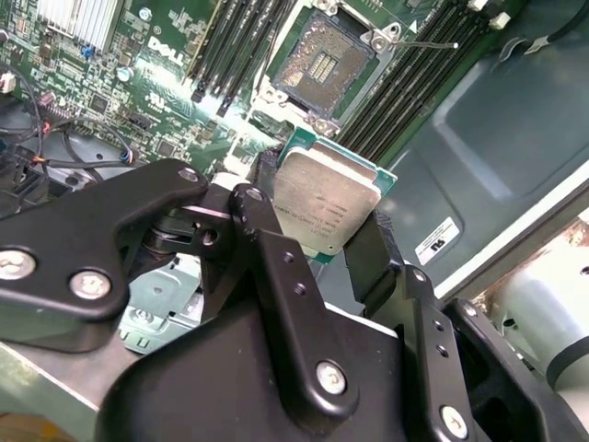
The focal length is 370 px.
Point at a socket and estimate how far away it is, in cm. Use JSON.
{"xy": [321, 65], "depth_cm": 26.0}
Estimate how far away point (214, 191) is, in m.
0.12
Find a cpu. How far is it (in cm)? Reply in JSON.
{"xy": [323, 201], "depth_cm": 14.7}
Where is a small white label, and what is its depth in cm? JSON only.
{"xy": [433, 240], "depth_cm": 21.7}
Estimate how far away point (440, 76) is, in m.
0.26
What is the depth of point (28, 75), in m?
0.27
